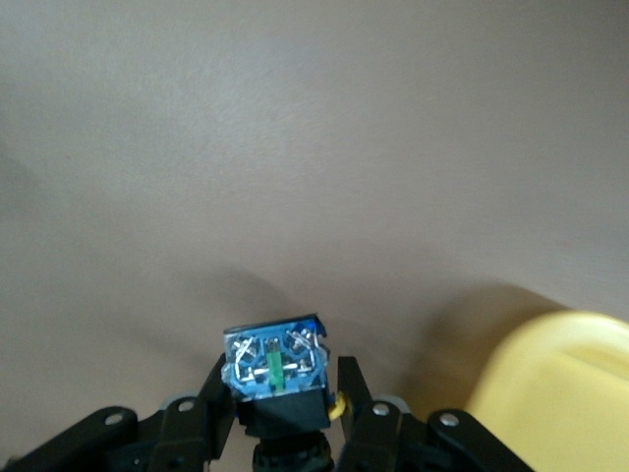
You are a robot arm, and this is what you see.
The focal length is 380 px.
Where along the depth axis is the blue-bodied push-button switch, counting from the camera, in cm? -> 12.6 cm.
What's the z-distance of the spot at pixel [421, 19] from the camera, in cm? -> 17.2 cm.
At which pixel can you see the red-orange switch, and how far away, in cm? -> Not in view.
